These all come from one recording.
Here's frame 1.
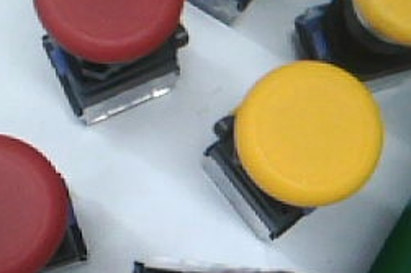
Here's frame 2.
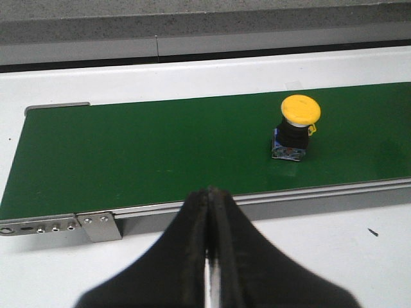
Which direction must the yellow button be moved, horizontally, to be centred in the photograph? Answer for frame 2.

Left.

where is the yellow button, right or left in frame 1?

Right.

